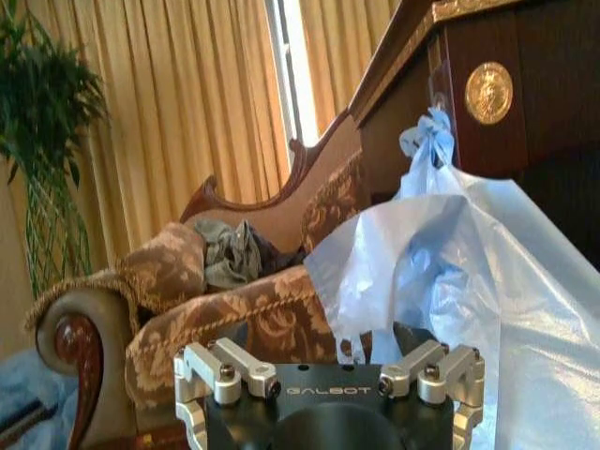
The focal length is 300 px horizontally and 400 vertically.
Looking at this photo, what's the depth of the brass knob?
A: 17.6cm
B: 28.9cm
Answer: B: 28.9cm
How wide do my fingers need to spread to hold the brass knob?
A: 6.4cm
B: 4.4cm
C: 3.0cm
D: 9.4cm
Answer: B: 4.4cm
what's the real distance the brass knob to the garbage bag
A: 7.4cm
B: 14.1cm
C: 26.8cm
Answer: B: 14.1cm
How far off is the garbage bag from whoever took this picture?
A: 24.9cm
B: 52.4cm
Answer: A: 24.9cm
